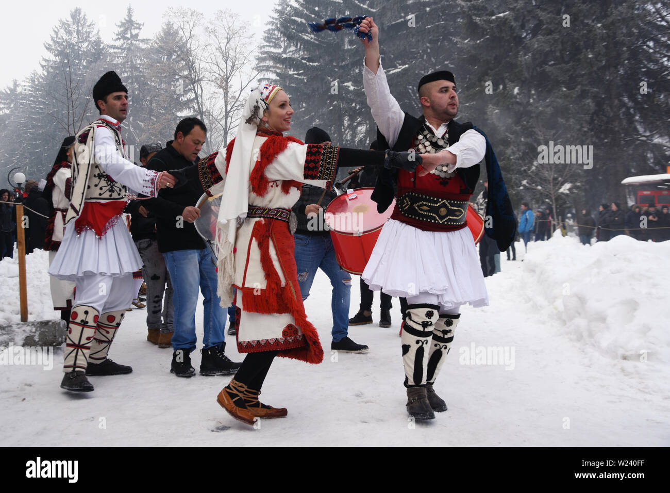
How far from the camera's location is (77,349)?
4.15 m

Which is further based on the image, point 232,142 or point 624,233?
point 624,233

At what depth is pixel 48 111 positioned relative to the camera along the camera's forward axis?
1777 inches

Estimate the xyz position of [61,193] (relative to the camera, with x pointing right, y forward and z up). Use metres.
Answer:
(-2.62, 5.24, 0.51)

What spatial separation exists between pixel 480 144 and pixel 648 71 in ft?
100

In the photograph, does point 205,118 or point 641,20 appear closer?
point 641,20

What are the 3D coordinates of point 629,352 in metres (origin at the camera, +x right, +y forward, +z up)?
(2.47, 4.59, -0.89)

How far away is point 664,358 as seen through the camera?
436 cm

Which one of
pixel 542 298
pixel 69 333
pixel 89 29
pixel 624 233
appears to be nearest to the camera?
pixel 69 333

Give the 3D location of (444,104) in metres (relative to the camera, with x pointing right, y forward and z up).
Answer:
(0.74, 3.73, 0.96)

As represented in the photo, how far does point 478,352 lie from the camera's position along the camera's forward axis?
547 cm

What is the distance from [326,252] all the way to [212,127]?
1176 inches

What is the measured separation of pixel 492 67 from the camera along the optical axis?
1142 inches

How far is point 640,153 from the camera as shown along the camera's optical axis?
28828mm

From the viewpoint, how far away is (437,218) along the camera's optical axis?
12.1 ft

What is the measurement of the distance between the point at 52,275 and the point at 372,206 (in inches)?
113

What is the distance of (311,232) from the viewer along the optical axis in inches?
213

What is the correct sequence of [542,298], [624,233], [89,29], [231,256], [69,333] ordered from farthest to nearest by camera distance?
[89,29] > [624,233] > [542,298] > [69,333] > [231,256]

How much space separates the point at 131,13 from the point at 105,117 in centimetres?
5361

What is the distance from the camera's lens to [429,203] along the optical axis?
368 cm

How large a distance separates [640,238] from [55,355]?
18182 mm

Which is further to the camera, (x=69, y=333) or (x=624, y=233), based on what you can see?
(x=624, y=233)

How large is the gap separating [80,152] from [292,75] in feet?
104
